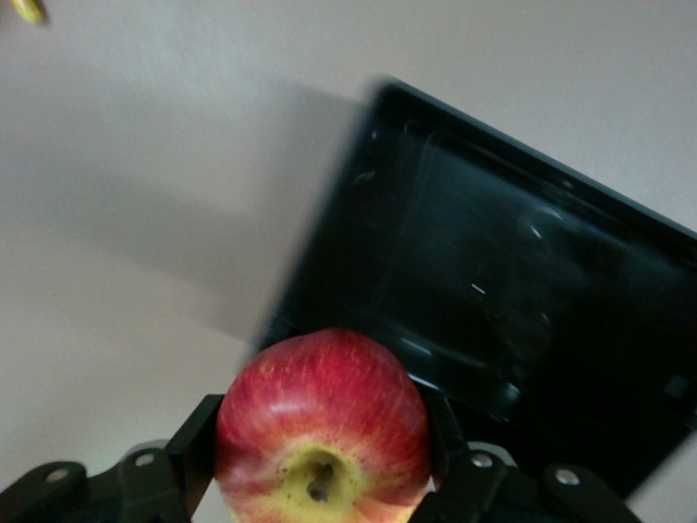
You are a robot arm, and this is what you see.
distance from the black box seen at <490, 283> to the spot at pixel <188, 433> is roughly 333 mm
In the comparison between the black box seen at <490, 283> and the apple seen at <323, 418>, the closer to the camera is the apple.
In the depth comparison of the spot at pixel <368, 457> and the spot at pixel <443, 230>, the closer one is the spot at pixel <368, 457>.
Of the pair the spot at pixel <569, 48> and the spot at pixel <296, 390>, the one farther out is the spot at pixel <569, 48>.
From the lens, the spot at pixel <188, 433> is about 127 mm away.
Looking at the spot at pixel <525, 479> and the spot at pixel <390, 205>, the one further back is the spot at pixel <390, 205>.
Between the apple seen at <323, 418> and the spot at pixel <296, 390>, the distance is 12 mm.
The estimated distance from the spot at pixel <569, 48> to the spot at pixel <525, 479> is 367 mm.
